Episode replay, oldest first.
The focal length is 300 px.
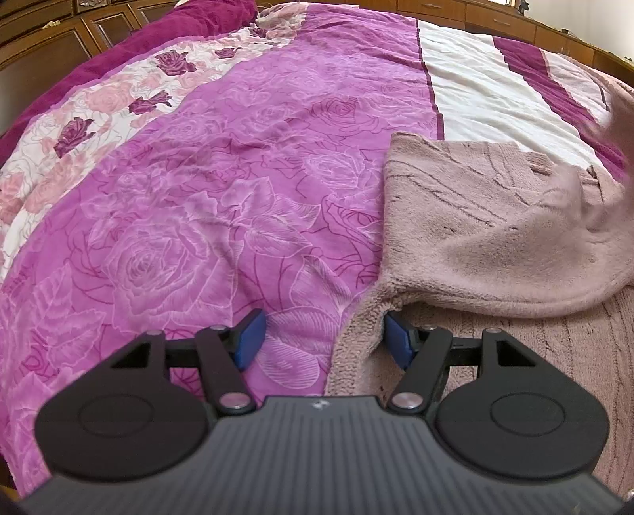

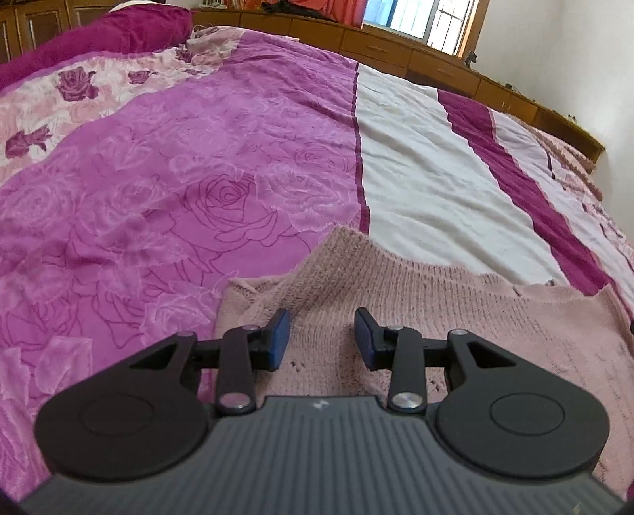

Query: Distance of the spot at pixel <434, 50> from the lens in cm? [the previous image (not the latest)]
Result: 62.8 centimeters.
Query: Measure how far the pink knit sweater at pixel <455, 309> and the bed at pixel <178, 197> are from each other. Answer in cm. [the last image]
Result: 23.3 centimeters.
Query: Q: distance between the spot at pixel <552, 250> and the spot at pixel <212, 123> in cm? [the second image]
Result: 52.6 centimeters.
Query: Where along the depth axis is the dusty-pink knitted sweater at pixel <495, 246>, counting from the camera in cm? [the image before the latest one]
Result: 15.4 centimeters.
